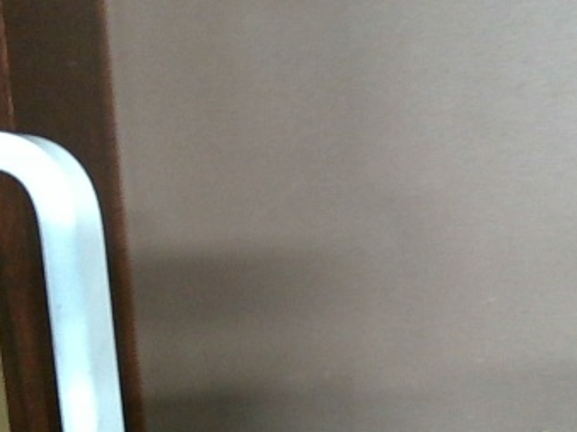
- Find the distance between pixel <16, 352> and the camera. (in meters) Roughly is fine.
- 0.16 m, roughly.
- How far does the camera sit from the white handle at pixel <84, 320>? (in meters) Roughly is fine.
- About 0.13 m.
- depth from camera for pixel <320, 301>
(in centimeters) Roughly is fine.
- Its depth is about 28 cm.
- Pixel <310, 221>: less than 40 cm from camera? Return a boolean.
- True
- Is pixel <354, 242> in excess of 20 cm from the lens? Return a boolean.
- True
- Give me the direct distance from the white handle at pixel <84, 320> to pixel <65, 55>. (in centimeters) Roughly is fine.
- About 15 cm, straight-line.
